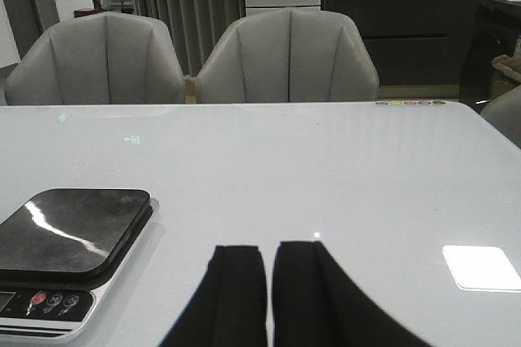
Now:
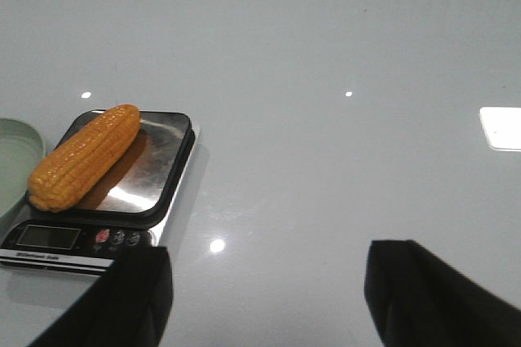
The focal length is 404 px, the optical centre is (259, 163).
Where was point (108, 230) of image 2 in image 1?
[45, 293]
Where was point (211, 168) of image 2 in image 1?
[165, 243]
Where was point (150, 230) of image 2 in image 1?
[92, 292]
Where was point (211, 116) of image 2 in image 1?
[170, 200]
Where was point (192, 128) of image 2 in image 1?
[150, 203]
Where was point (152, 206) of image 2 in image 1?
[98, 266]
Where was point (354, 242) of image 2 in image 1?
hidden
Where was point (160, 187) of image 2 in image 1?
[108, 249]
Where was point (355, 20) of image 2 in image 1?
[308, 133]
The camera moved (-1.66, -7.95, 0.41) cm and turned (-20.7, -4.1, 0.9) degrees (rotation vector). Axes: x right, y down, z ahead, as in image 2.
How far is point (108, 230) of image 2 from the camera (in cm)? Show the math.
In image 1: (45, 293)
Lens distortion: small
Without the rotation = (45, 293) rotated by (20.7, 4.1, -0.9) degrees = (91, 144)
Shift in y = 144 - 230 = -86 px
Pixels from centre = 144 - 163 = -19 px
Depth = (focal length * move down - pixels from centre * move ahead) / shift = (404 * (-7.95) - (-19) * 0.41) / (-86) = (-3211.8 - (-7.79)) / (-86) = -3204.01 / (-86) = 37.3 cm
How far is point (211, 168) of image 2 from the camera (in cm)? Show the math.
In image 1: (165, 243)
Lens distortion: small
Without the rotation = (165, 243) rotated by (20.7, 4.1, -0.9) degrees = (196, 96)
Shift in y = 96 - 168 = -72 px
Pixels from centre = 96 - 163 = -67 px
Depth = (focal length * move down - pixels from centre * move ahead) / shift = (404 * (-7.95) - (-67) * 0.41) / (-72) = (-3211.8 - (-27.47)) / (-72) = -3184.33 / (-72) = 44.2 cm
